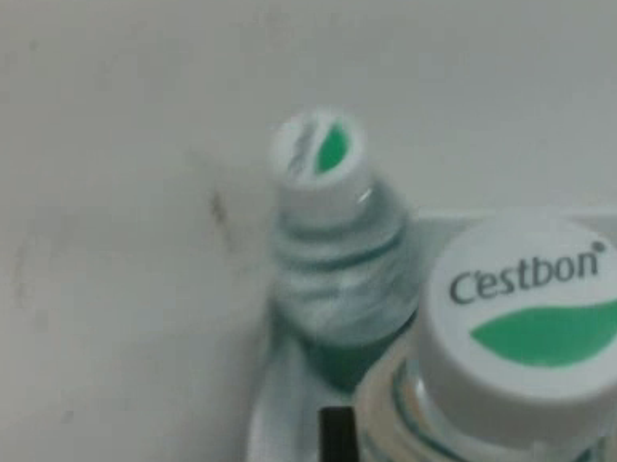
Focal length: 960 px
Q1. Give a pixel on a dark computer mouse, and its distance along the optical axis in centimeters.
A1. I can't tell, because I don't see any dark computer mouse.

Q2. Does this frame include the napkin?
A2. no

Q3. From the camera, how far is the bottle at (334, 261)? Answer in a sentence.
A3. Its depth is about 32.4 centimeters.

Q4. what is distance of the spot at (165, 414) to the camera
Answer in a sentence.
A4. Its depth is about 48.6 centimeters.

